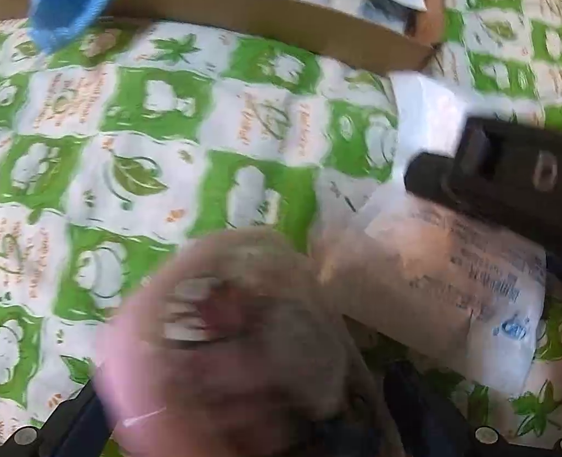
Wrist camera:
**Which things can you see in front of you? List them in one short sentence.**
I can see a green-and-white patterned cloth, a brown box, a printed packet, something blue in a corner, a blurry pinkish-brown object and black gripper parts.

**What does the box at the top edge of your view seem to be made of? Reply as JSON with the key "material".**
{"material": "cardboard"}

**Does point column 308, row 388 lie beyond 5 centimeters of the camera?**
Yes

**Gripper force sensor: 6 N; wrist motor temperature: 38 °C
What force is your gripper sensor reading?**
6 N

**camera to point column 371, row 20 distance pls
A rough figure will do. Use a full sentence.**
The camera depth at point column 371, row 20 is 14 centimeters.

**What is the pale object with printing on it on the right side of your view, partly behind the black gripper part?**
It is a translucent whitish packet with printed text on it.

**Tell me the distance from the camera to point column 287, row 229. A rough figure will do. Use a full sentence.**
In camera coordinates, point column 287, row 229 has a depth of 12 centimeters.

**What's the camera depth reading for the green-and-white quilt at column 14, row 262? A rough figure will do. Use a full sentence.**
The green-and-white quilt at column 14, row 262 lies at roughly 10 centimeters from the camera.

